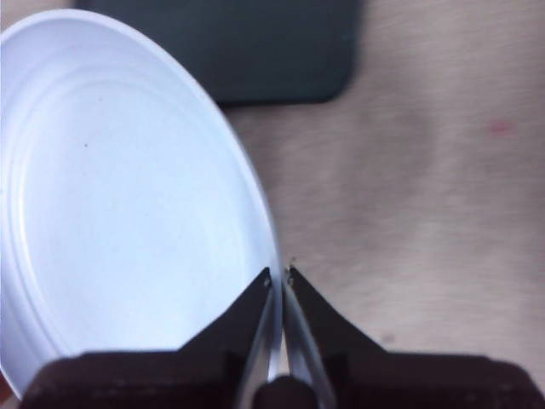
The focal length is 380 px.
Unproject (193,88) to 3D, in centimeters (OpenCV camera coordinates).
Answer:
(-3.0, -4.0, 13.4)

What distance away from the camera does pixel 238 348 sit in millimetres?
80

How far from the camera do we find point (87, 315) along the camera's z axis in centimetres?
20.5

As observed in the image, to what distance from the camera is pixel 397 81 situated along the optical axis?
24.3cm

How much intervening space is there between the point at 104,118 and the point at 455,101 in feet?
0.631

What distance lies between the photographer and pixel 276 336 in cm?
12.3

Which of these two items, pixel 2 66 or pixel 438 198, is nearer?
pixel 2 66

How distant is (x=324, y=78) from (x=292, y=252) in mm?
118

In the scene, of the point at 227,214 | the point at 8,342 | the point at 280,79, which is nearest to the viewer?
the point at 227,214

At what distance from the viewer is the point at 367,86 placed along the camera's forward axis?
0.819 feet

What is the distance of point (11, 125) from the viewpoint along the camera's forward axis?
19.3 cm

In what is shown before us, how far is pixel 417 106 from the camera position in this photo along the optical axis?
23.7 centimetres

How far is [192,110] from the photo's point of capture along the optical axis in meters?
0.149

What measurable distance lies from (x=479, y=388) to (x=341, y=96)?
8.84 inches

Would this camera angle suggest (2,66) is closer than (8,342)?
Yes

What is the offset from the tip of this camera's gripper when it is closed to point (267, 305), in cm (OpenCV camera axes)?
(-0.4, -0.2, -2.0)

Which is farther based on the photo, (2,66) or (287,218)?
(287,218)

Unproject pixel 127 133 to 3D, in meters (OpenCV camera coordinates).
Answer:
(-0.067, -0.031, 0.170)

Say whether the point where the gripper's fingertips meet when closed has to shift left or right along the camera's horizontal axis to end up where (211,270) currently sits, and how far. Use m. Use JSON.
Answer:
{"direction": "left", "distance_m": 0.031}

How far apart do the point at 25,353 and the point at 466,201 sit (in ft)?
0.850

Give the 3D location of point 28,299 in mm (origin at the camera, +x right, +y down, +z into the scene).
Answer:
(-139, 54, 214)

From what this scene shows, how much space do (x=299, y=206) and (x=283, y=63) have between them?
0.101m

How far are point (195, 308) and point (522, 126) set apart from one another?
7.85 inches

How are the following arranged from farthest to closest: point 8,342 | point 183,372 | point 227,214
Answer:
point 8,342
point 227,214
point 183,372

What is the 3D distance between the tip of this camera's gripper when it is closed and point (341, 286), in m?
0.128

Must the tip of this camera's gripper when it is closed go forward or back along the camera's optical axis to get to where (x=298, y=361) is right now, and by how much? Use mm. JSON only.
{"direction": "back", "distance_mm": 23}

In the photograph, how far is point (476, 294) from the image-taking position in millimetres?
215
